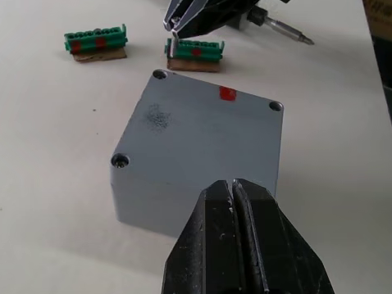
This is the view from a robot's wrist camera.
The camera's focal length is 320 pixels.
(1) Need depth of the surface at <26, 142> from the camera. Measure in cm.
Solution: 21.3 cm.
(2) Is the lid @ <202, 129> nearer the camera than the surface at <137, 46> is? Answer yes or no.
Solution: Yes.
(3) If you measured straight from the surface at <137, 46> to the lid @ <202, 129> with a ruler, what would you get, in cm?
Solution: 15.3 cm.
